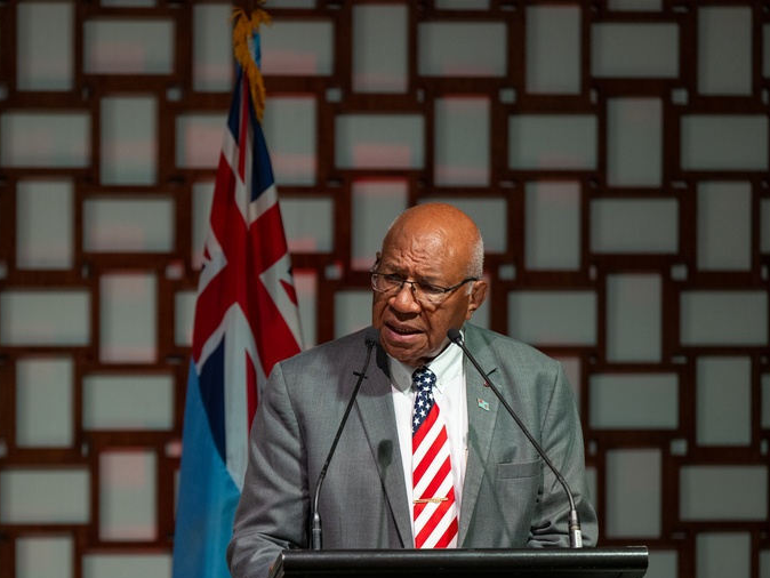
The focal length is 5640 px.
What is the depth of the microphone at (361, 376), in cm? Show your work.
Edge pixels: (369, 332), (309, 548)
Physical size across the line of sight: about 36.8 cm
Apparent size = sqrt((369 - 309)^2 + (548 - 332)^2) = 224 px
Distance from the camera = focal length * physical size / apparent size = 5640 * 36.8 / 224 = 926.6 cm
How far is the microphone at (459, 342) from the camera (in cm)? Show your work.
Edge pixels: (457, 328), (583, 546)
Physical size across the line of sight: about 41.1 cm
Apparent size = sqrt((583 - 457)^2 + (546 - 328)^2) = 252 px
Distance from the camera = focal length * physical size / apparent size = 5640 * 41.1 / 252 = 919.9 cm
